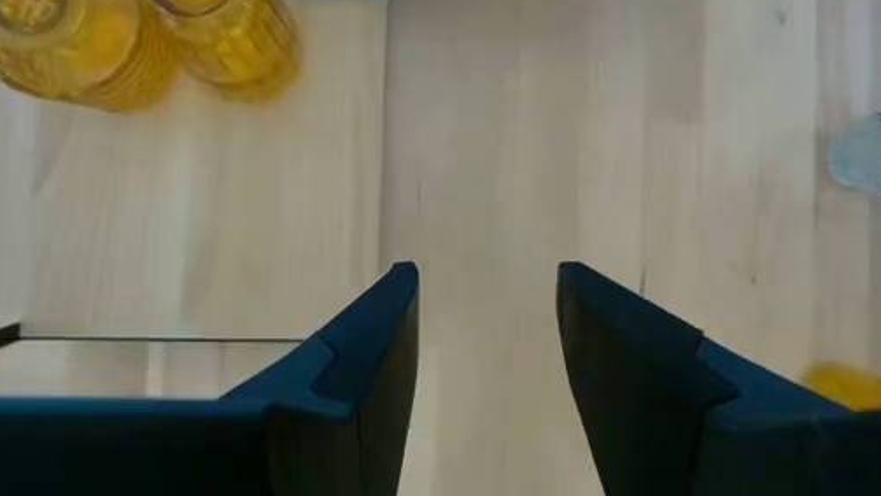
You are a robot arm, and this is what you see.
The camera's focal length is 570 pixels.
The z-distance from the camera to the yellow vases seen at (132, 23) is 252 millimetres.
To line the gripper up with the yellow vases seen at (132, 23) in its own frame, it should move 146 millimetres left and 38 millimetres up.
